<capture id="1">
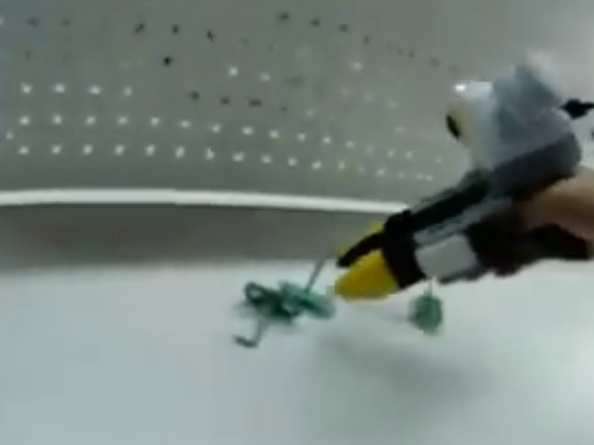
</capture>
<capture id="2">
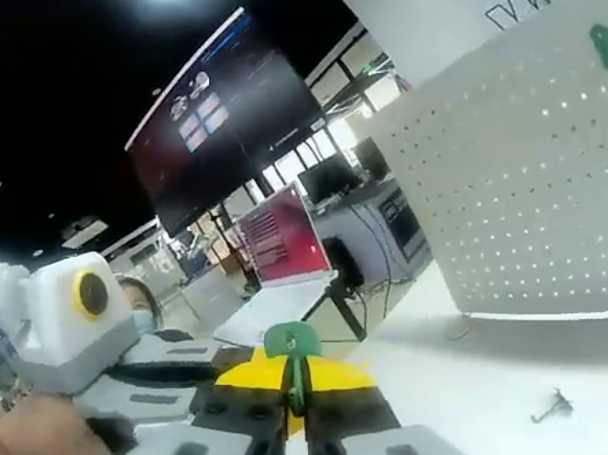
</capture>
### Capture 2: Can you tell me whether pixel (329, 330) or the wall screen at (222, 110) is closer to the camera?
the wall screen at (222, 110)

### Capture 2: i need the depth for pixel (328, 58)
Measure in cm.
370.7 centimeters

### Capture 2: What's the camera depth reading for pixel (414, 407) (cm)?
33.2 centimeters

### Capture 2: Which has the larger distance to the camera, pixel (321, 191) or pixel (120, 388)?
pixel (321, 191)

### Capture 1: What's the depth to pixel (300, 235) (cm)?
42.4 centimeters

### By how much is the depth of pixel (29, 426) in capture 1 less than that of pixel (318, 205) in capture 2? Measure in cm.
267.6 centimeters

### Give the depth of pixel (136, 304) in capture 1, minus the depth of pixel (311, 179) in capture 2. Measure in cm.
-252.2 centimeters

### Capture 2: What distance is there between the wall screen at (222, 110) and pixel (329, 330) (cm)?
203.9 centimeters

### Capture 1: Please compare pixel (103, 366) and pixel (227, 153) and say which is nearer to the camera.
pixel (103, 366)

